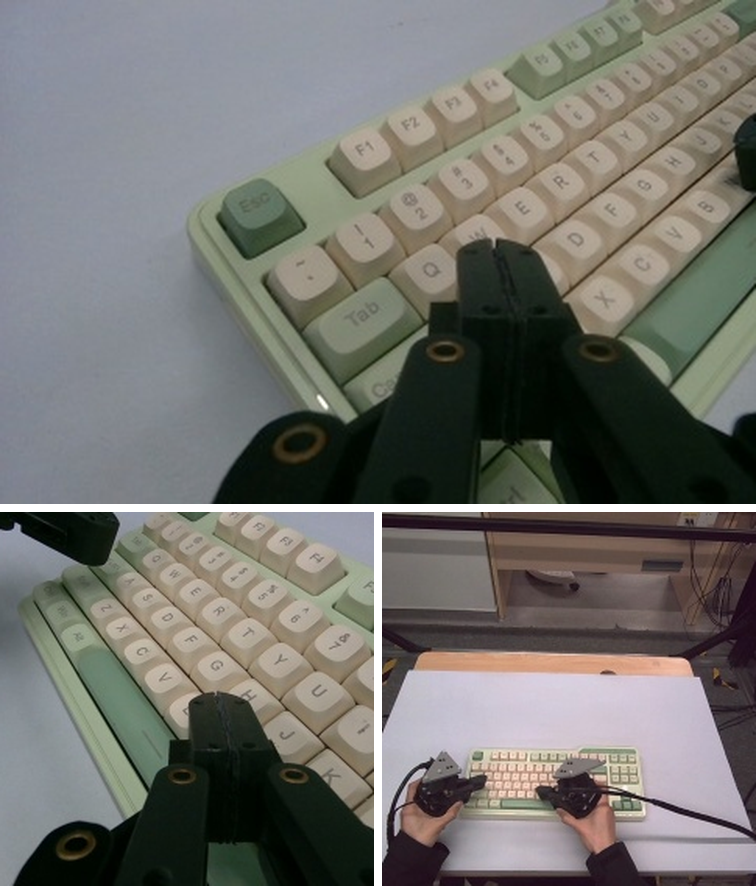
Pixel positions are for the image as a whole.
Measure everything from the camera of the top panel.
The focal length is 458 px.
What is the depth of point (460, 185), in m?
0.145
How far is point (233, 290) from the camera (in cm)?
12.6
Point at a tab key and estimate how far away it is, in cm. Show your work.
Position in the image: (362, 318)
Edge pixels: (320, 359), (405, 298)
Apparent size = √((405 - 320)² + (359 - 298)²) = 105 px
Physical size ≈ 2.7 cm
Depth = focal length × physical size / apparent size = 458 × 2.7 / 105 = 11.8 cm
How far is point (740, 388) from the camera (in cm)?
14.8
